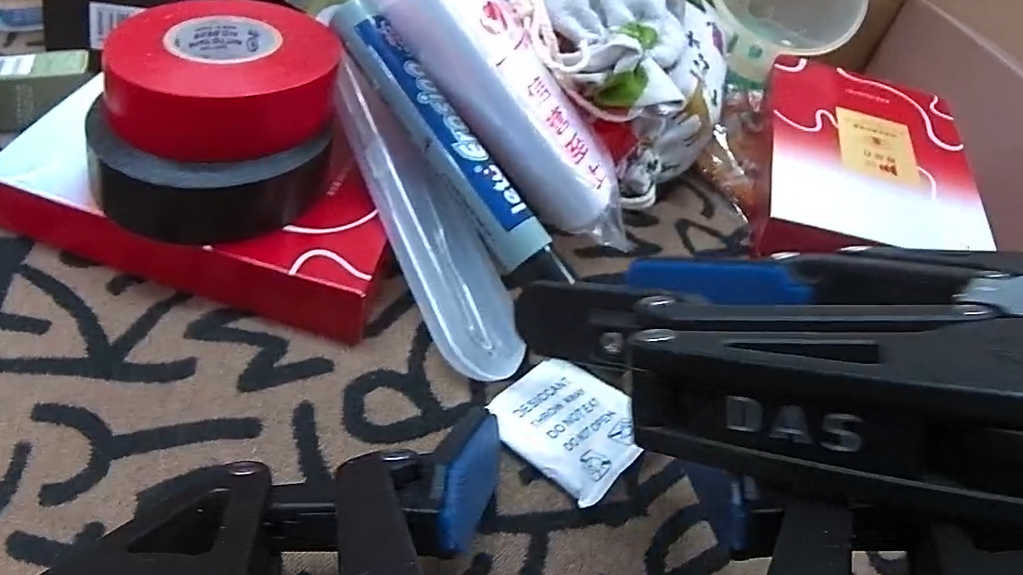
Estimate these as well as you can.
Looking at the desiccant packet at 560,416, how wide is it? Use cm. 3.8 cm
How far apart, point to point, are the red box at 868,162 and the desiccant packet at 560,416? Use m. 0.185 m
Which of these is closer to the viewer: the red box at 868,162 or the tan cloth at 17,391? the tan cloth
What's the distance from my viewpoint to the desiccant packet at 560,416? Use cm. 18.2 cm
